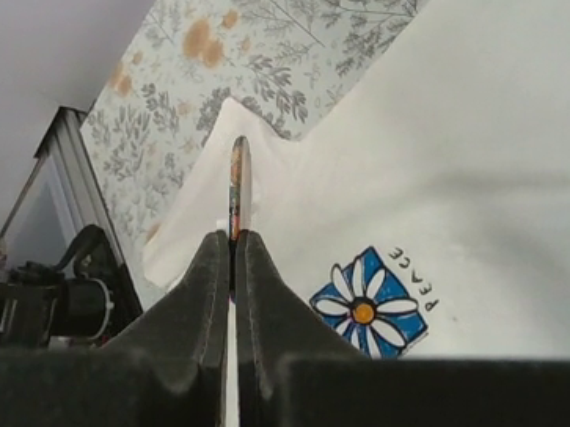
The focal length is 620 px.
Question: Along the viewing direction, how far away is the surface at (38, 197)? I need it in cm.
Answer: 87.5 cm

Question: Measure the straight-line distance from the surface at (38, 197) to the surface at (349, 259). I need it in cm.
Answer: 58.5 cm

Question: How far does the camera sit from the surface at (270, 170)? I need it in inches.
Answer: 20.4 in

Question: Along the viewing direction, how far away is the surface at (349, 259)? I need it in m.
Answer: 0.457 m

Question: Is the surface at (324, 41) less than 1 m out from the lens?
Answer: yes

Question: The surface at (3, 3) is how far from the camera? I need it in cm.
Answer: 70.1 cm

